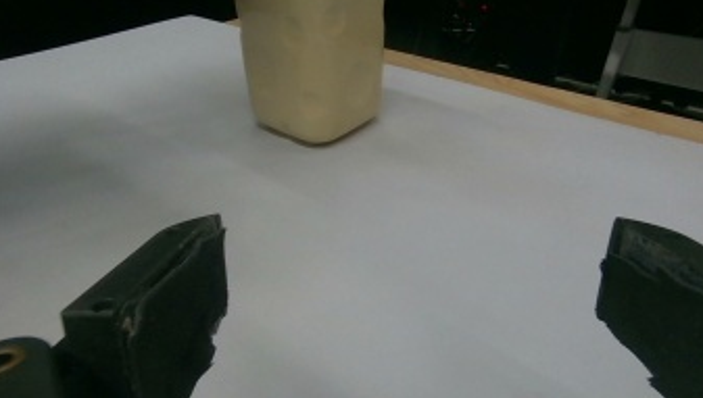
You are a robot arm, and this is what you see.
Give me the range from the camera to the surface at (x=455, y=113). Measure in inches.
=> Roughly 15.1 in.
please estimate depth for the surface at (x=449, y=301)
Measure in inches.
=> Roughly 8.4 in.
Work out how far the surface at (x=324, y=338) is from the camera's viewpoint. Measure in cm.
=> Roughly 19.7 cm.
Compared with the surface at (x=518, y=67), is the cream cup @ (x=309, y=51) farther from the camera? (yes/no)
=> No.
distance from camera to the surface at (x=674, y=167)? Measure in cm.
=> Roughly 30.7 cm.
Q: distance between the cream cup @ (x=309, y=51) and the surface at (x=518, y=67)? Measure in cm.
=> Roughly 174.3 cm.
